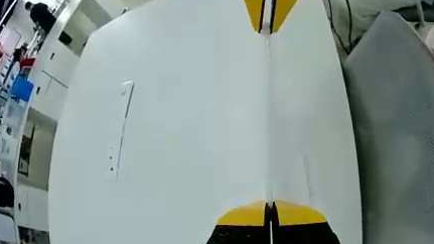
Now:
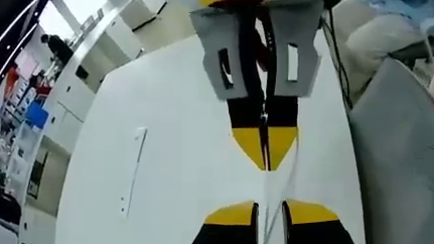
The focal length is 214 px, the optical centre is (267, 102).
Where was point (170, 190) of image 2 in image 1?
[160, 143]
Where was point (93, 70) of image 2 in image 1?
[76, 34]
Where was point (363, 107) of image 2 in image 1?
[357, 57]
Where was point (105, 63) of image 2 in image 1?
[88, 25]
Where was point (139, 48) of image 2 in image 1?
[122, 8]
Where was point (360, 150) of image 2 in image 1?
[353, 100]
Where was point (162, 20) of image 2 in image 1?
out of view
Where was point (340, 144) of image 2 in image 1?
[333, 93]
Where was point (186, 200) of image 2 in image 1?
[177, 152]
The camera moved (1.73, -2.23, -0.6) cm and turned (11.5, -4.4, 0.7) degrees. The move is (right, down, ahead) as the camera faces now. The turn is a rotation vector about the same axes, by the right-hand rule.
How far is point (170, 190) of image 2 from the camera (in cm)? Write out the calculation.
Same point in image 1: (160, 143)
Lens distortion: too large to triangulate
Depth by eye ≈ 44.2 cm
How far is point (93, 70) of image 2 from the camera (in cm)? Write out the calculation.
Same point in image 1: (76, 34)
Lens distortion: too large to triangulate
Depth by eye ≈ 244.4 cm
